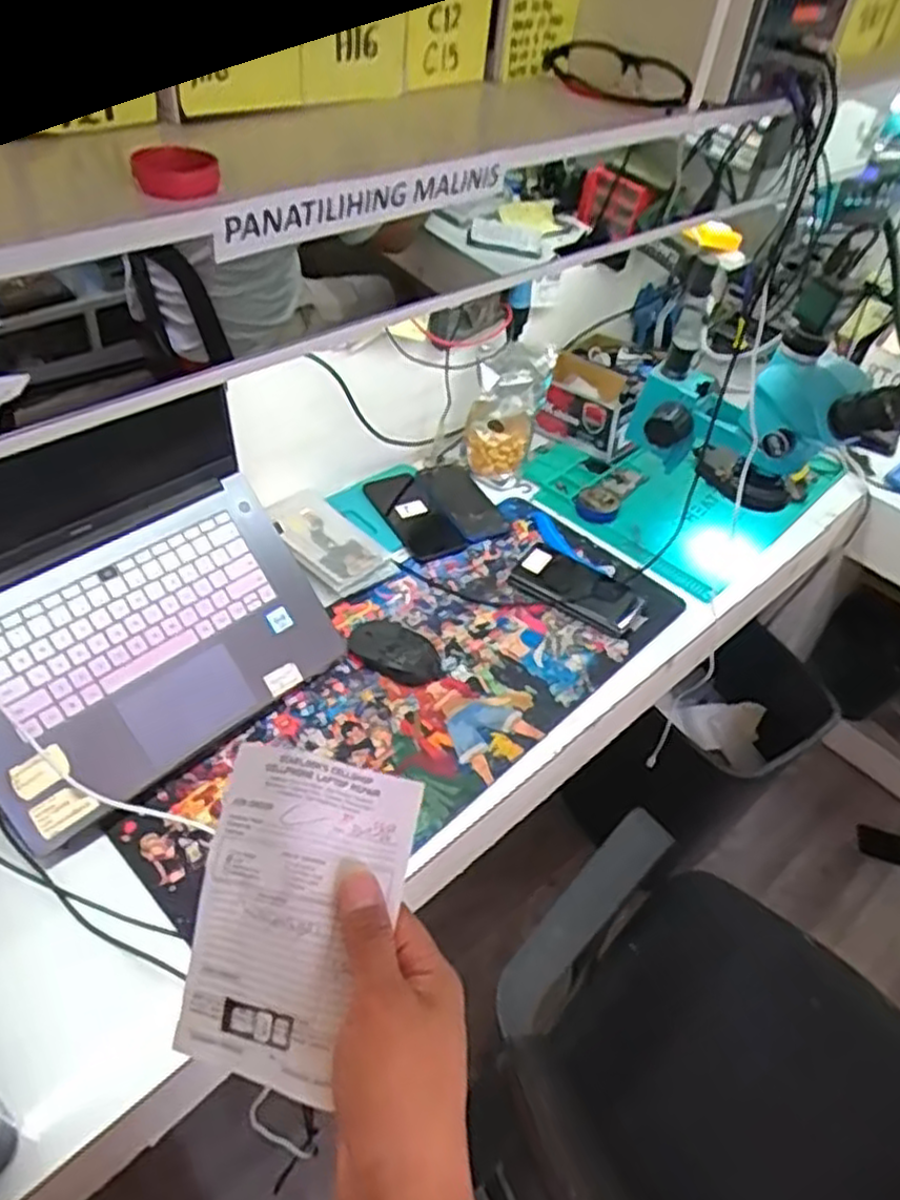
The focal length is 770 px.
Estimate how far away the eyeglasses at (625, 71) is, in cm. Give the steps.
Endpoints: (543, 56), (691, 95)
Physical span ≈ 12.9 cm
Span in the image = sqrt((691 - 543)^2 + (95 - 56)^2) = 153 px
Distance = focal length * physical span / span in the image = 770 * 12.9 / 153 = 64.9 cm
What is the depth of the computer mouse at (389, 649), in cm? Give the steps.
Endpoints: (351, 630), (442, 676)
Physical span ≈ 11.5 cm
Span in the image = sqrt((442 - 351)^2 + (676 - 630)^2) = 102 px
Distance = focal length * physical span / span in the image = 770 * 11.5 / 102 = 86.8 cm
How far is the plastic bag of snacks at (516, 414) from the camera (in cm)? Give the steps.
Endpoints: (522, 343), (487, 485)
Physical span ≈ 21.0 cm
Span in the image = sqrt((522 - 487)^2 + (485 - 343)^2) = 146 px
Distance = focal length * physical span / span in the image = 770 * 21.0 / 146 = 110.8 cm
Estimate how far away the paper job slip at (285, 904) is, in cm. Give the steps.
Endpoints: (341, 762), (253, 1083)
Physical span ≈ 16.7 cm
Span in the image = sqrt((341 - 253)^2 + (1083 - 762)^2) = 333 px
Distance = focal length * physical span / span in the image = 770 * 16.7 / 333 = 38.6 cm
